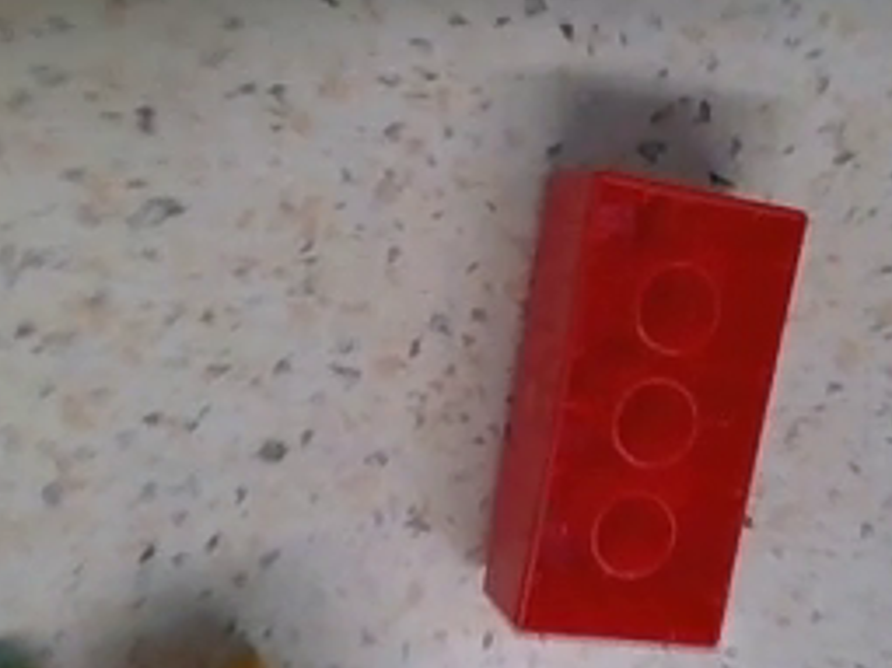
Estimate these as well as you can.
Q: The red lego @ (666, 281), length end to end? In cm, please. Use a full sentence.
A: End to end, the red lego @ (666, 281) spans about 6.3 cm.
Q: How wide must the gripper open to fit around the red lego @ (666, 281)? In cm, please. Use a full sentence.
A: Side to side, the width of the red lego @ (666, 281) is about 3.5 cm.
